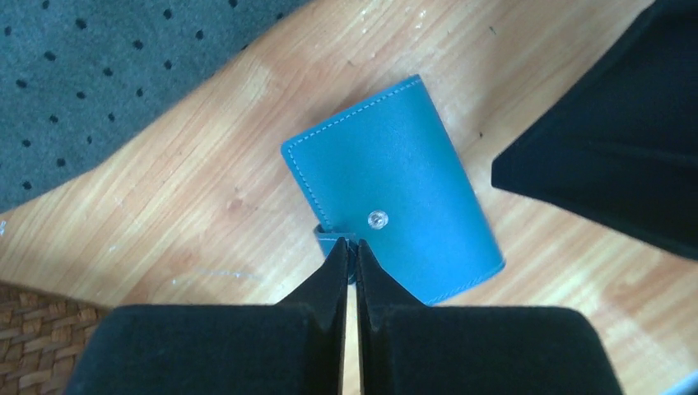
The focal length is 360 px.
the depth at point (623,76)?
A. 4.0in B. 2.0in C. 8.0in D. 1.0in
A.
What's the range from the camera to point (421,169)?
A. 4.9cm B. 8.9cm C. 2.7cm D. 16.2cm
D.
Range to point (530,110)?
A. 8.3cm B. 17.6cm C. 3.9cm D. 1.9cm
B.
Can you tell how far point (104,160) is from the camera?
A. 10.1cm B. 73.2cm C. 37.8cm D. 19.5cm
D.
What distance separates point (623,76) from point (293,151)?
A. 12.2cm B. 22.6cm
A.
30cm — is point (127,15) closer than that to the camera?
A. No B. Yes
B.
